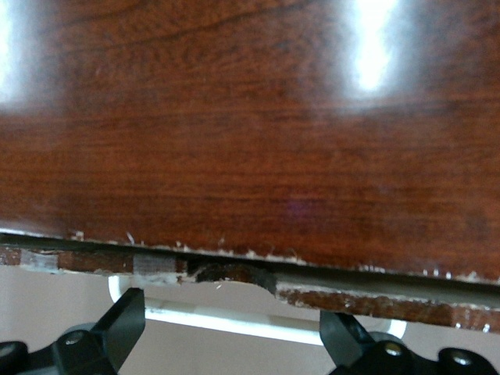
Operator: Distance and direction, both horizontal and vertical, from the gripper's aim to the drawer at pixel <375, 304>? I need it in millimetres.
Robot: right by 52 millimetres, up by 29 millimetres
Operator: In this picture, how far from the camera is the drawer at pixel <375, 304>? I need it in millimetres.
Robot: 101 millimetres
